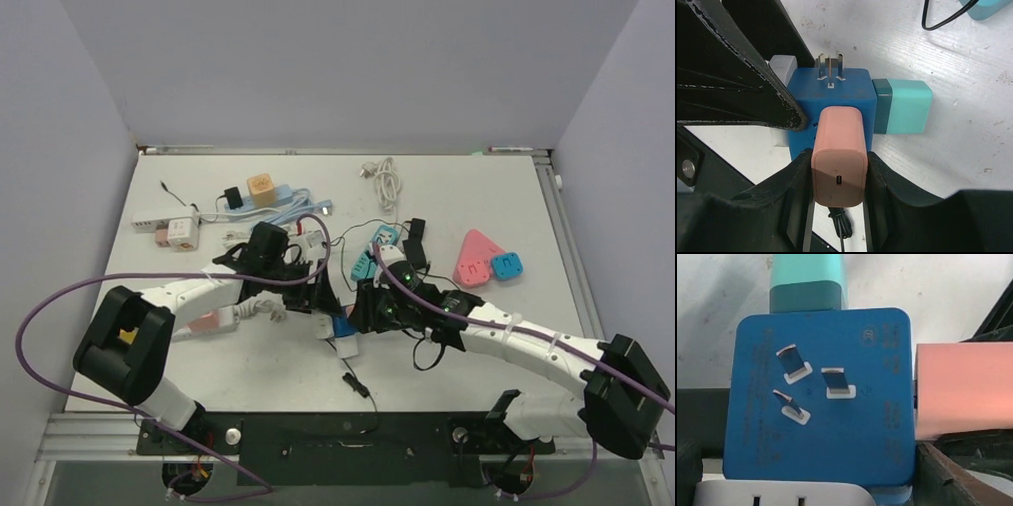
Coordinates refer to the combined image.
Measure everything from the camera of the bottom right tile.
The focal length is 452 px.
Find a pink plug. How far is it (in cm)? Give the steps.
Pixel: (981, 388)
Endpoints: (984, 343), (986, 429)
Apparent size = √((986 - 984)² + (429 - 343)²) = 86 px
Physical size ≈ 2.8 cm
Distance from the camera = focal length × physical size / apparent size = 452 × 2.8 / 86 = 14.7 cm
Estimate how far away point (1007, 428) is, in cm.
15.0
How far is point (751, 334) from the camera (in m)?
0.15
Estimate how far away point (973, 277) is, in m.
0.39
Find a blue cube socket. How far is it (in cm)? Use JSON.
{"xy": [820, 393], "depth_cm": 14.3}
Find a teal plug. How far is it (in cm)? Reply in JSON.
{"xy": [807, 263], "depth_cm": 16.5}
